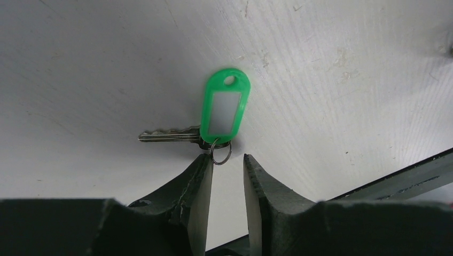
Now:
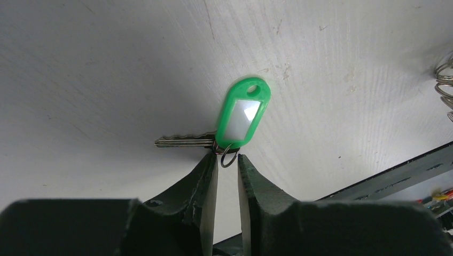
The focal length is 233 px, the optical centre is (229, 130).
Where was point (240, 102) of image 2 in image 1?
[218, 94]
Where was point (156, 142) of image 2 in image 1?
[139, 137]
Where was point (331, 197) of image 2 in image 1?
[347, 196]
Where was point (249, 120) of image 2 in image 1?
[232, 113]
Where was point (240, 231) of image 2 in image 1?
[247, 231]
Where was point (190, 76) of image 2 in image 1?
[161, 67]
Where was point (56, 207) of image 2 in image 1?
on the gripper
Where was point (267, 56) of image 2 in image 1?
[240, 43]
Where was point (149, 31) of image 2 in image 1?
[108, 22]
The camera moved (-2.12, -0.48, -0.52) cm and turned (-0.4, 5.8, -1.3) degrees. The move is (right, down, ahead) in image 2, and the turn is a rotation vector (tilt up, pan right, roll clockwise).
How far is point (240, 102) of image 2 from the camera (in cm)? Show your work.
Same point in image 1: (218, 94)
Lens distortion: small
Corrected for the turn = (218, 94) rotated by (0.4, -5.8, 1.3) degrees = (195, 91)
Shift in x = 195 - 240 = -45 px
Pixels from centre = 195 - 229 = -34 px
Depth = (focal length * move right - pixels from centre * move ahead) / shift = (233 * (-2.12) - (-34) * (-0.52)) / (-45) = (-493.96 - 17.68) / (-45) = -511.64 / (-45) = 11.4 cm
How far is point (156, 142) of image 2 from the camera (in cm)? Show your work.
Same point in image 1: (139, 137)
Lens distortion: small
Corrected for the turn = (139, 137) rotated by (0.4, -5.8, 1.3) degrees = (111, 133)
Shift in x = 111 - 156 = -45 px
Pixels from centre = 111 - 229 = -118 px
Depth = (focal length * move right - pixels from centre * move ahead) / shift = (233 * (-2.12) - (-118) * (-0.52)) / (-45) = (-493.96 - 61.36) / (-45) = -555.32 / (-45) = 12.3 cm
